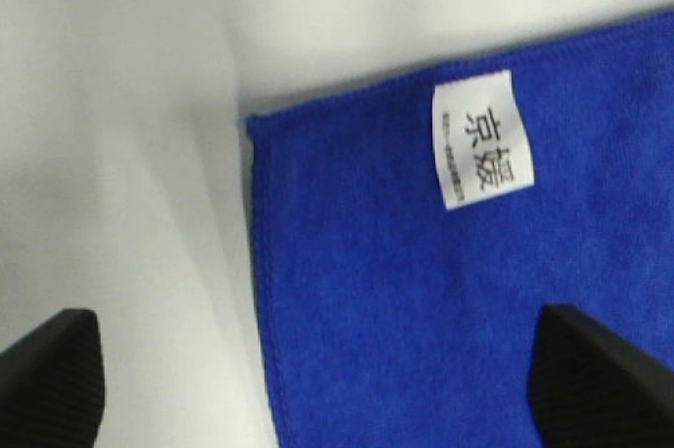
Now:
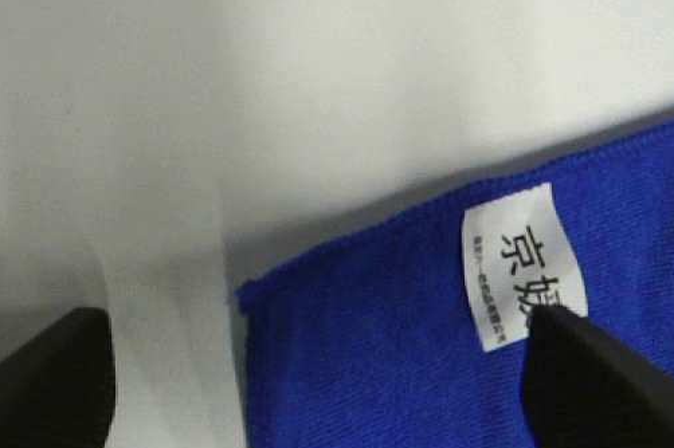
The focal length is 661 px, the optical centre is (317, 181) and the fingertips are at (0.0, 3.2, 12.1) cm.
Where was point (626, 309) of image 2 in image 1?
[574, 190]
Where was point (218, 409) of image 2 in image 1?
[227, 229]
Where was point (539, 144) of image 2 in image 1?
[503, 36]
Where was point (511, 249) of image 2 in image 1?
[473, 126]
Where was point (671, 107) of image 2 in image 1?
[622, 16]
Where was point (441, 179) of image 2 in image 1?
[415, 58]
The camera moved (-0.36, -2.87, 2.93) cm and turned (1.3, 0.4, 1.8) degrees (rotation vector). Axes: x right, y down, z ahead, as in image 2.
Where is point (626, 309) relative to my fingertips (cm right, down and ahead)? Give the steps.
Same point in image 1: (574, 190)
Lens distortion: small
With the camera's turn undone = (574, 190) rotated by (-1.3, -0.4, -1.8) degrees = (569, 197)
Shift in y = 197 - 309 = -112 px
Pixels from centre = 197 - 181 = 16 px
Depth = (focal length * move down - pixels from centre * move ahead) / shift = (661 * (-2.87) - 16 * 2.93) / (-112) = (-1897.07 - 46.88) / (-112) = -1943.95 / (-112) = 17.4 cm
Right of the camera = (x - centre x) * depth / focal length = (626 - 317) * 17.4 / 661 = 8.1 cm
Down from the camera = (y - centre y) * depth / focal length = (309 - 181) * 17.4 / 661 = 3.4 cm
Offset = (right, down, depth) - fingertips = (8.1, 3.4, 17.4) - (0.0, 3.2, 12.1) = (8.1, 0.2, 5.3) cm
Between the fingers? no
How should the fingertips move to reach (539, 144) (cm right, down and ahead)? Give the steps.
Same point in image 1: (503, 36)
Lens distortion: small
With the camera's turn undone = (503, 36) rotated by (-1.3, -0.4, -1.8) degrees = (493, 46)
Shift in y = 46 - 144 = -98 px
Pixels from centre = 46 - 181 = -135 px
Depth = (focal length * move down - pixels from centre * move ahead) / shift = (661 * (-2.87) - (-135) * 2.93) / (-98) = (-1897.07 - (-395.55)) / (-98) = -1501.52 / (-98) = 15.3 cm
Right of the camera = (x - centre x) * depth / focal length = (539 - 317) * 15.3 / 661 = 5.1 cm
Down from the camera = (y - centre y) * depth / focal length = (144 - 181) * 15.3 / 661 = -0.9 cm
Offset = (right, down, depth) - fingertips = (5.1, -0.9, 15.3) - (0.0, 3.2, 12.1) = (5.1, -4.1, 3.2) cm
Between the fingers? no
